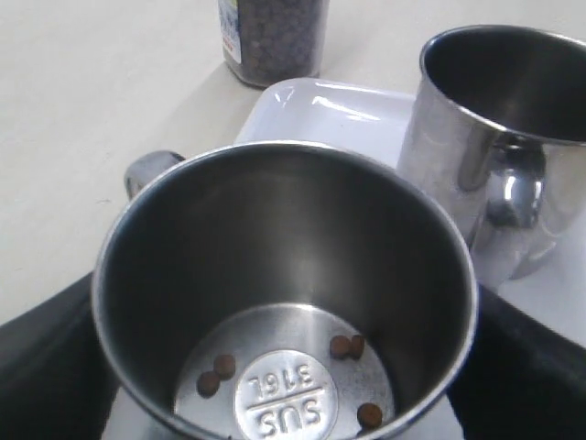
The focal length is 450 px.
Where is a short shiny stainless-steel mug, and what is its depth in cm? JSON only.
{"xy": [285, 276], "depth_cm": 10.7}
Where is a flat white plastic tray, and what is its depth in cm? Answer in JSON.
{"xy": [339, 104], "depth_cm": 28.3}
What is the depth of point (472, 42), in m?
0.195
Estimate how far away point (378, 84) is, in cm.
30.8
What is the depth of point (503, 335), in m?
0.082
